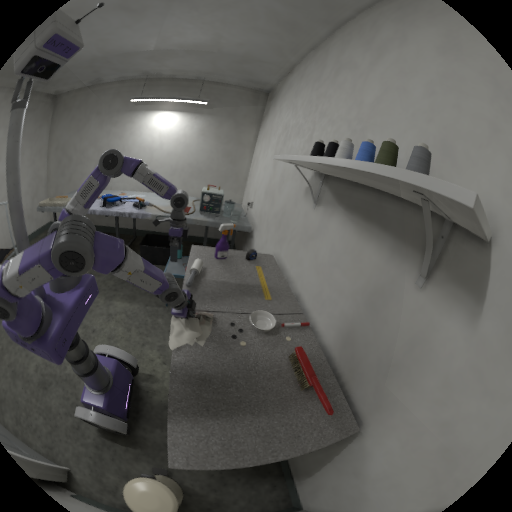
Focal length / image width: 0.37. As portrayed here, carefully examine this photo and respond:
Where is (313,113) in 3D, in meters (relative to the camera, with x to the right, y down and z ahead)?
(0.370, -0.916, 0.949)

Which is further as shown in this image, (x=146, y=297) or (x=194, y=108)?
(x=194, y=108)

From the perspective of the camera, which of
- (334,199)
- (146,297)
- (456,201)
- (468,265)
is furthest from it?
(146,297)

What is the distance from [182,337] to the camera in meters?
0.603

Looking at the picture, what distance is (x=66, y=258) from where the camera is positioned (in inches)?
8.62

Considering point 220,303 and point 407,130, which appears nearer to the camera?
point 407,130

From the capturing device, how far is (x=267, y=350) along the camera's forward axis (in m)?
0.649

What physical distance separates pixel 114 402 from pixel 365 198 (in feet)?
5.061

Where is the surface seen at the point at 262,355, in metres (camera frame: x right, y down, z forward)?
(0.023, 0.359, 0.624)

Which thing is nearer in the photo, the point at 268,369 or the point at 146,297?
the point at 268,369

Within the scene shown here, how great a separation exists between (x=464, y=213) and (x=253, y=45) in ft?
6.854

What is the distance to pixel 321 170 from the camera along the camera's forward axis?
698 mm

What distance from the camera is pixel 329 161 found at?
1.378 ft

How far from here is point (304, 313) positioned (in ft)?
2.959

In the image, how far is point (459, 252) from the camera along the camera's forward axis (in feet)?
0.832

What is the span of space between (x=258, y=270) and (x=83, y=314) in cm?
93.7

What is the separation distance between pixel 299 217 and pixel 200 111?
2451 mm

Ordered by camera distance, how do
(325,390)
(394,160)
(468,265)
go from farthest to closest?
(325,390) > (394,160) > (468,265)

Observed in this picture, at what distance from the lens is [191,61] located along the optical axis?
4.345 feet

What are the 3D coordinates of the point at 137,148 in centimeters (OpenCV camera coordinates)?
(-183.2, -166.2, 222.2)

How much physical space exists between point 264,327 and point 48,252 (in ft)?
2.448

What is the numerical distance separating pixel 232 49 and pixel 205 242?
2.329 meters

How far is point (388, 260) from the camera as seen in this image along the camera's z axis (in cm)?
47.4
